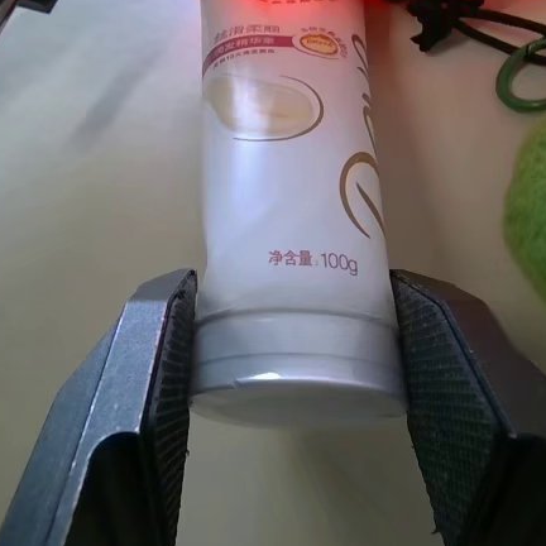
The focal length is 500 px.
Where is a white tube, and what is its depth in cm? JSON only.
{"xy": [286, 196], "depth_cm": 9.9}
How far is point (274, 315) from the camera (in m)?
0.083
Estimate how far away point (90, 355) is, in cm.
7.0
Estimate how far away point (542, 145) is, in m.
0.120
